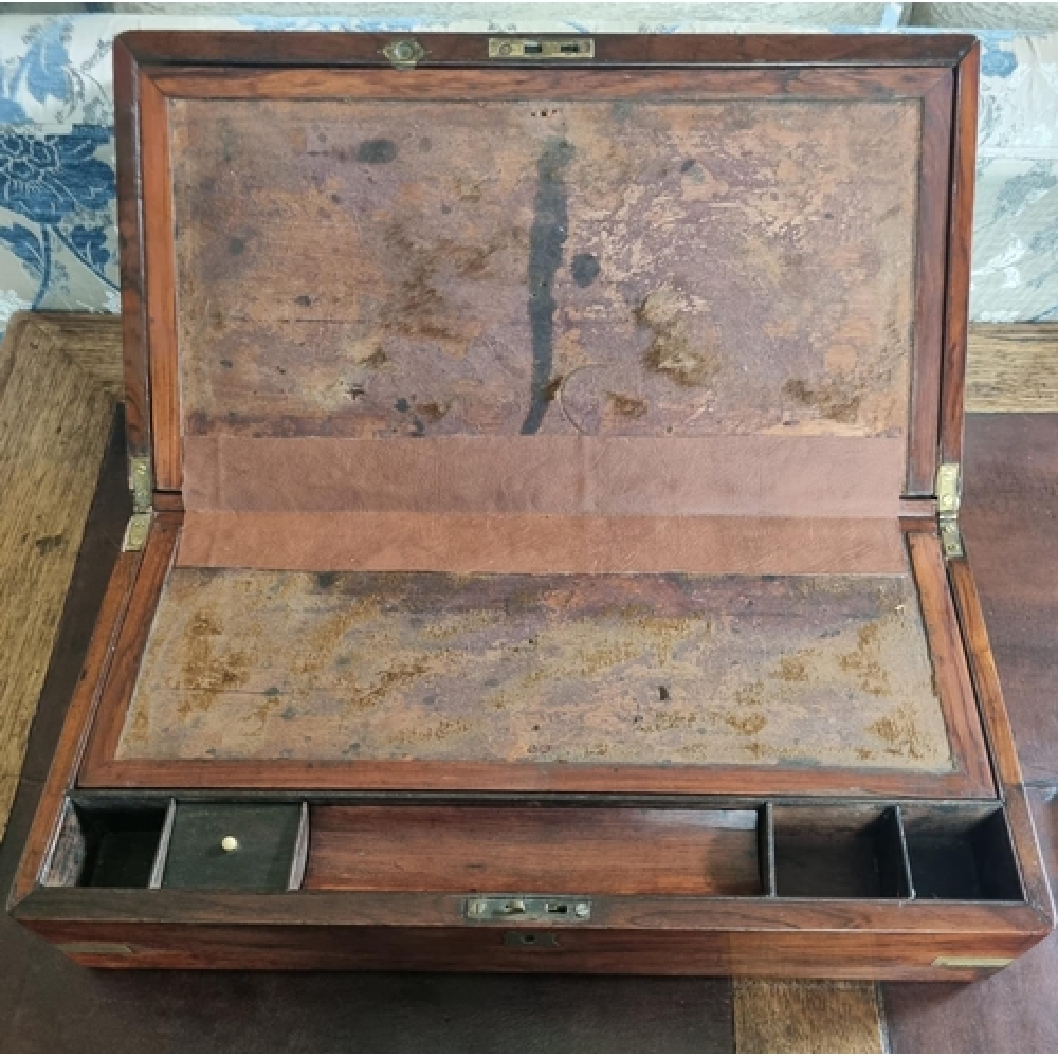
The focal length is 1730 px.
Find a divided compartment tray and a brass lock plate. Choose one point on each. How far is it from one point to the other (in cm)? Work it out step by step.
Divided compartment tray: at (542, 847), depth ≈ 79.9 cm
Brass lock plate: at (527, 908), depth ≈ 74.8 cm
Gap across the image ≈ 1.8 cm
Depth gap = 79.9 - 74.8 = 5.1 cm
Total distance = √(gap across the image² + depth gap²) = √(1.8² + 5.1²) = 5.4 cm
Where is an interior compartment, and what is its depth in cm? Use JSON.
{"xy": [534, 849], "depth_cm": 80.0}
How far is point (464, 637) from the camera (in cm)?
83.8
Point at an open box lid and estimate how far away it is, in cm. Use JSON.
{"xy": [549, 269], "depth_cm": 86.4}
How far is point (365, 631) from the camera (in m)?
0.84
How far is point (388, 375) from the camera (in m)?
0.87
